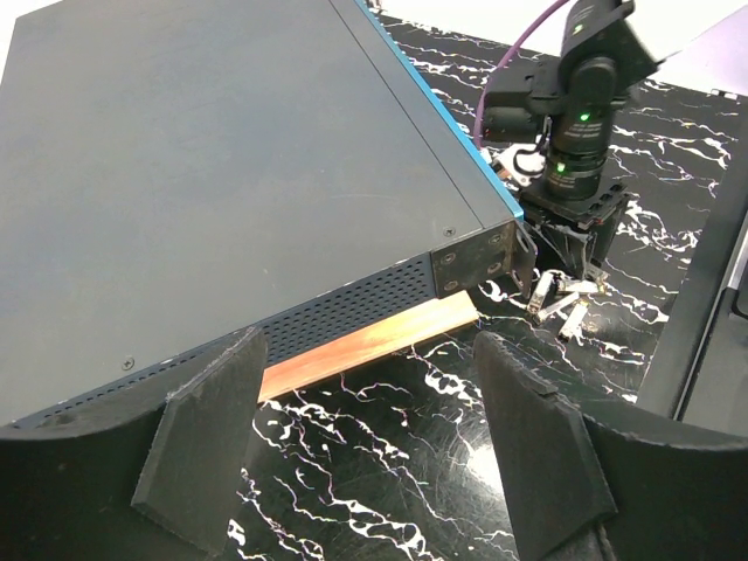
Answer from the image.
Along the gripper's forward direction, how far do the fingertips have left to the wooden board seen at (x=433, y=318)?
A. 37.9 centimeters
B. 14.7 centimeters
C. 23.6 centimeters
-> C
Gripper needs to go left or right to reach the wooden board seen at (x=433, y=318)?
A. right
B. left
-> A
